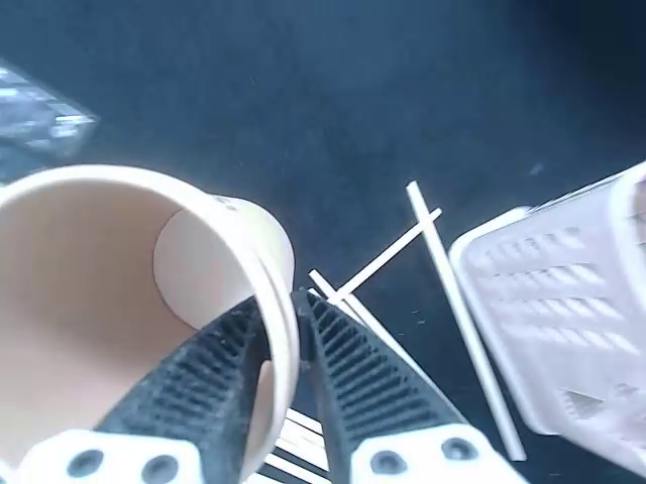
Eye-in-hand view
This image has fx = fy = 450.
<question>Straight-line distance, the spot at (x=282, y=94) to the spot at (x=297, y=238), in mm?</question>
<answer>98 mm.</answer>
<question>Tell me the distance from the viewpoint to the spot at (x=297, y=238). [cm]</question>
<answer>29.8 cm.</answer>
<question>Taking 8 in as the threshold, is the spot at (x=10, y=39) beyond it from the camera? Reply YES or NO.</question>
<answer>YES.</answer>
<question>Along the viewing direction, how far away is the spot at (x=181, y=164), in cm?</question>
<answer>29.8 cm.</answer>
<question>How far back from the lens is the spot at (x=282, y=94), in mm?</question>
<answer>305 mm.</answer>
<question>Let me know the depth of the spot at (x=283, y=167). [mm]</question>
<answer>302 mm.</answer>
